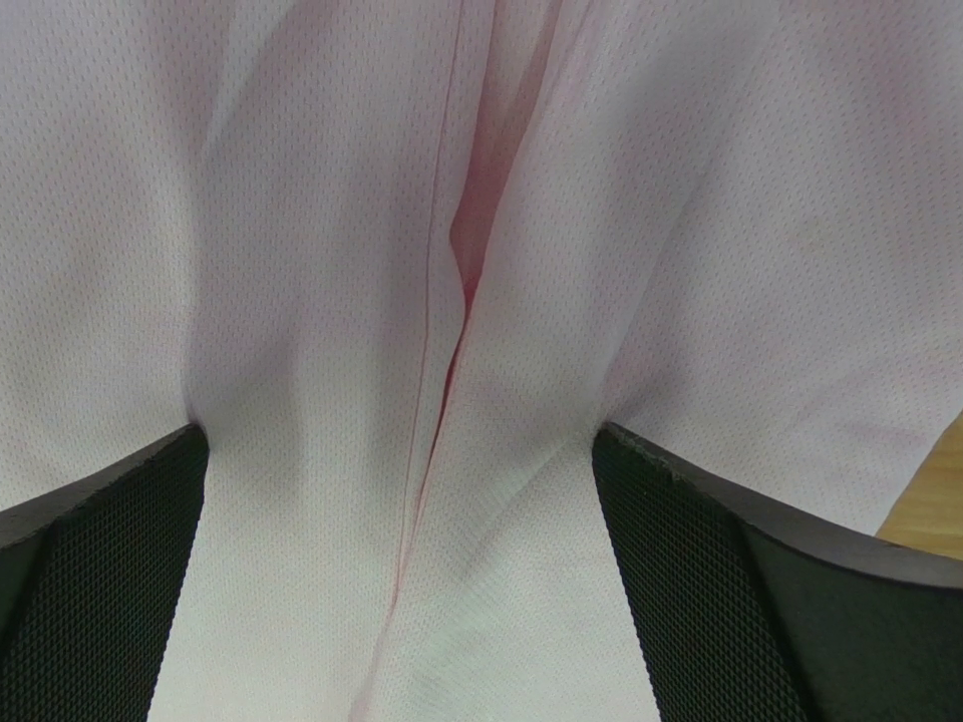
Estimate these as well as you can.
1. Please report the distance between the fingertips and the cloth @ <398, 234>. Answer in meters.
About 0.048m
